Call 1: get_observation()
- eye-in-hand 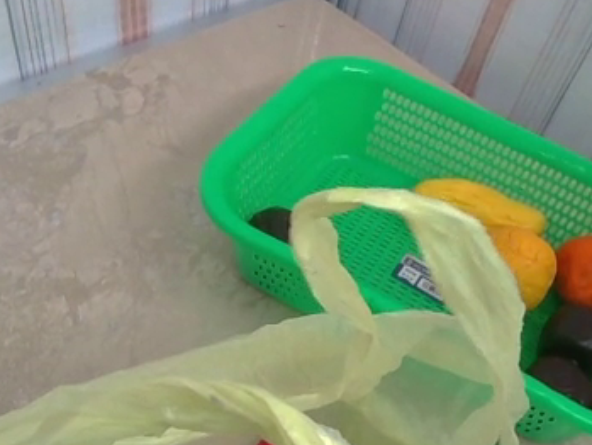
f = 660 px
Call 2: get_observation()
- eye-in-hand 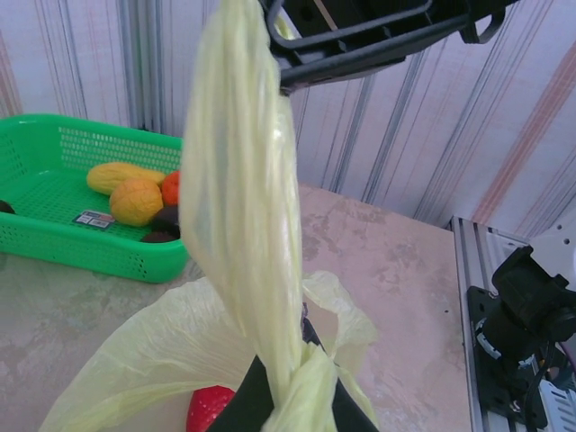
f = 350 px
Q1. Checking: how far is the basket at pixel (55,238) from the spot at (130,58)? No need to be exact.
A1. ~50 centimeters

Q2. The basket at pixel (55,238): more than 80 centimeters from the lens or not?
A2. no

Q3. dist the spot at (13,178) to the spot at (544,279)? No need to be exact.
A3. ~75 centimeters

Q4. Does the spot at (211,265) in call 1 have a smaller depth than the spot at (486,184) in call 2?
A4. yes

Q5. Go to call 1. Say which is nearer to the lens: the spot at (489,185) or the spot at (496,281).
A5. the spot at (496,281)

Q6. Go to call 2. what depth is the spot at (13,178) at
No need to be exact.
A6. ~55 centimeters

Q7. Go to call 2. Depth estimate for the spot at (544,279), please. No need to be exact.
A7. ~38 centimeters

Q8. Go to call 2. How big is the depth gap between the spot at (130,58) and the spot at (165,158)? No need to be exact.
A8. ~15 centimeters

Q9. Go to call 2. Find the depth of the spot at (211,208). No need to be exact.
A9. ~8 centimeters

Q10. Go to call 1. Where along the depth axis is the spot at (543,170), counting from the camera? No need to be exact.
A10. ~60 centimeters

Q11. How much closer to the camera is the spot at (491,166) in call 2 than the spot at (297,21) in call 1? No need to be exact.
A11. 19 centimeters

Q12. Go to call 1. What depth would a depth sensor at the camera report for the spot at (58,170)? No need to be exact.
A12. ~60 centimeters

